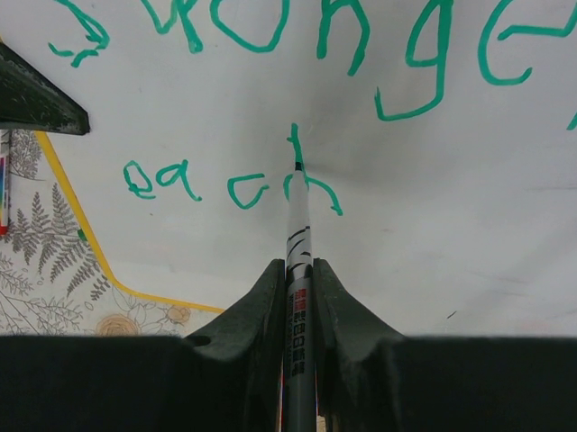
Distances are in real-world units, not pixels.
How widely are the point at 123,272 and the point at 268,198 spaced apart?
0.462ft

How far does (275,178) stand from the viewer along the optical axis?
0.645ft

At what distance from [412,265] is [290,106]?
0.121 m

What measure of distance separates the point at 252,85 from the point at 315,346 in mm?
107

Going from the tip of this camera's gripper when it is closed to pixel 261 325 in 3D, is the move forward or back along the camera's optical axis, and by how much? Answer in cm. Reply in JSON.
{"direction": "back", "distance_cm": 6.4}

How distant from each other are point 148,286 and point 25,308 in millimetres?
128

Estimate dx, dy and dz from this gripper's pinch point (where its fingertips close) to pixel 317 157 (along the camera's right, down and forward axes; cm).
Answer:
(1.0, -4.7, 3.5)

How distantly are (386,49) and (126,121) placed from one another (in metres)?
0.119

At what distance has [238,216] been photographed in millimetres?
222

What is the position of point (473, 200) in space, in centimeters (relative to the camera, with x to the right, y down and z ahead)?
(9.0, -0.8, 18.6)

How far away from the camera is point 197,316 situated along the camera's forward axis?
1.073 feet

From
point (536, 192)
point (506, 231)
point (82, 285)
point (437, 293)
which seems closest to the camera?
point (536, 192)

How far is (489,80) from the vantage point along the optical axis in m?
0.145

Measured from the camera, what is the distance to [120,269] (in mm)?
281

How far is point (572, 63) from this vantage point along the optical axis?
135mm

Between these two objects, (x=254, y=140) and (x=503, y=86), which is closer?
(x=503, y=86)

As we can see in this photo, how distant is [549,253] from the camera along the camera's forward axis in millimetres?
201

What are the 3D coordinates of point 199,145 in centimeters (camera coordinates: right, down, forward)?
(-4.2, -3.4, 18.7)

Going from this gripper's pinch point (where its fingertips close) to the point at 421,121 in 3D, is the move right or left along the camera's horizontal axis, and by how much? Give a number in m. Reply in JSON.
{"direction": "right", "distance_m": 0.052}

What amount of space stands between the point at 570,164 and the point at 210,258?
202 mm

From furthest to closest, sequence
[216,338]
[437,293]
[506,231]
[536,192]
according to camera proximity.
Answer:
[437,293]
[506,231]
[536,192]
[216,338]

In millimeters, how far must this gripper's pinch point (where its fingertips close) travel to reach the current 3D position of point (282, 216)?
71

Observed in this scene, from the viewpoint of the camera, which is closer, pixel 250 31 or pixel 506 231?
pixel 250 31

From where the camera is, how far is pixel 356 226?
0.696 ft

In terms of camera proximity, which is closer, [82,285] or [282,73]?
[282,73]

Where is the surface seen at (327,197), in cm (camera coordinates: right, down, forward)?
(2.0, -0.9, 20.0)

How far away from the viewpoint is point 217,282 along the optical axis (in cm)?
27.5
